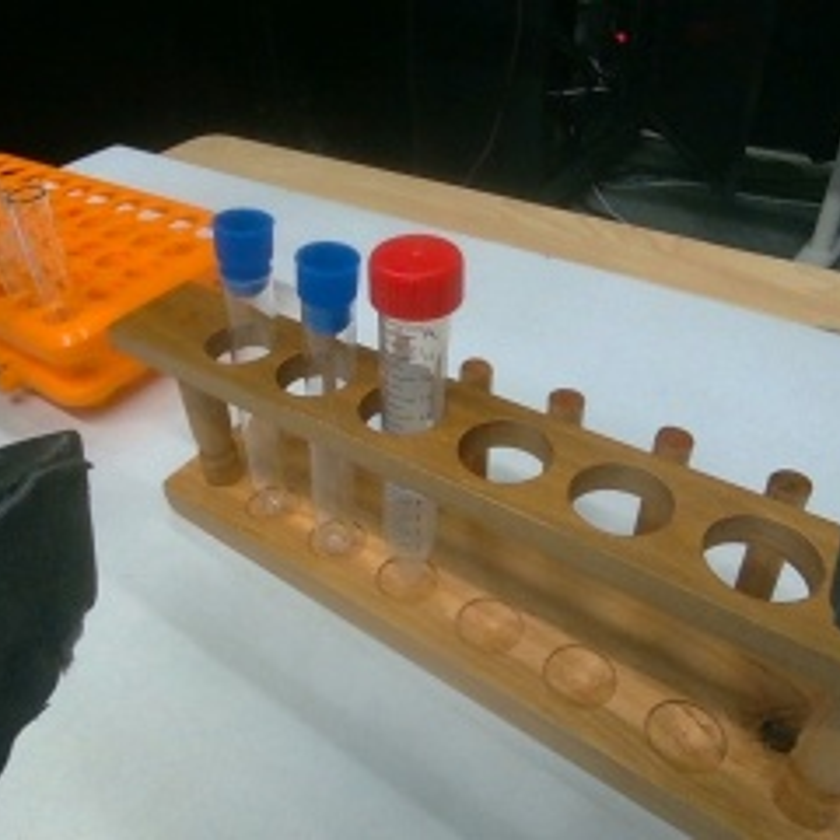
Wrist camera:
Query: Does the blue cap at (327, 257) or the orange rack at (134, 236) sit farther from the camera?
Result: orange rack
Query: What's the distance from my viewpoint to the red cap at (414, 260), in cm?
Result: 16.2
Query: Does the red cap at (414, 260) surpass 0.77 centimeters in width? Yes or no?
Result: yes
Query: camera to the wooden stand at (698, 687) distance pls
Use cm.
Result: 20.6
